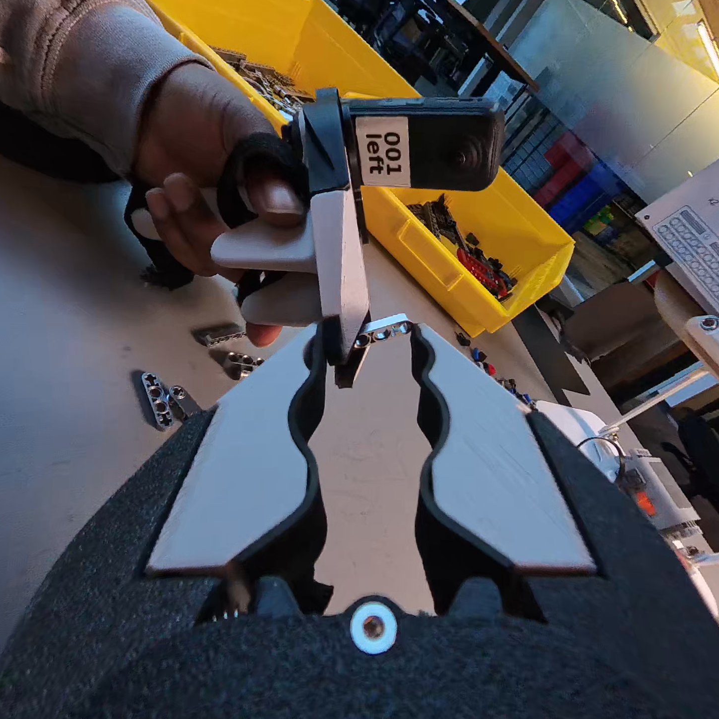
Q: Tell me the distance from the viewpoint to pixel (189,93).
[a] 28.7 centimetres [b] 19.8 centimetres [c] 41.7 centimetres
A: [b]
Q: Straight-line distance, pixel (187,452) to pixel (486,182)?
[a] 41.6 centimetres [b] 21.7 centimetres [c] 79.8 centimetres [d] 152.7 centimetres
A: [b]
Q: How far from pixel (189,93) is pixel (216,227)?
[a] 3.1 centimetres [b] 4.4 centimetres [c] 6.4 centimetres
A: [c]
